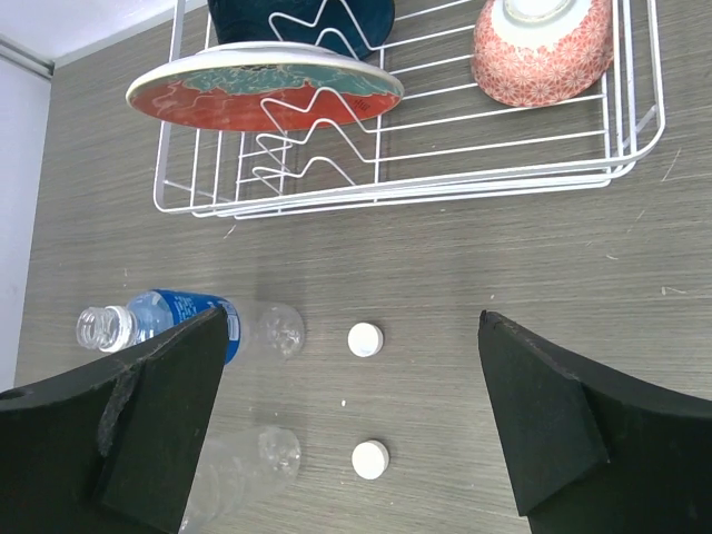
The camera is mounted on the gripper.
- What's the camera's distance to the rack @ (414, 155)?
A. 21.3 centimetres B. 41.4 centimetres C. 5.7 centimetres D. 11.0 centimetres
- B. 41.4 centimetres
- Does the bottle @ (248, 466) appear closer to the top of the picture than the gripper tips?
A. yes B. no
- B. no
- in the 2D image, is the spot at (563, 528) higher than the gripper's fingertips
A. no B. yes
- A. no
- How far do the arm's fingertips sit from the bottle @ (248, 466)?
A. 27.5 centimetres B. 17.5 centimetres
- A. 27.5 centimetres
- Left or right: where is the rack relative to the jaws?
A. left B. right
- B. right
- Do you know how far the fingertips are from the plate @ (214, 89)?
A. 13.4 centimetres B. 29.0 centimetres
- B. 29.0 centimetres
